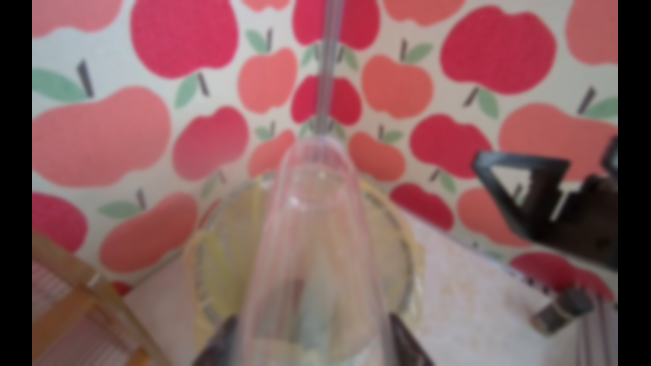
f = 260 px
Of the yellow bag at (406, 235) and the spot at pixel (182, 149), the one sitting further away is the spot at pixel (182, 149).
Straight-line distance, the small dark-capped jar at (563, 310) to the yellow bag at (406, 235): 40.9 cm.
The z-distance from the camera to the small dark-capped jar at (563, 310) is 48.0 cm.
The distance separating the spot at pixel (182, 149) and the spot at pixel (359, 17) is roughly 50.3 cm.
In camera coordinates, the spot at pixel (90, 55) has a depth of 31.8 cm.
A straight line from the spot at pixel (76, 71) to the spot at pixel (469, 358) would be 73.7 cm long.
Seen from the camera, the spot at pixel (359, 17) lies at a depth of 63.2 cm.
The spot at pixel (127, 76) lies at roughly 36.1 cm from the camera.
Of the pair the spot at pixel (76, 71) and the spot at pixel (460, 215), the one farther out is the spot at pixel (460, 215).
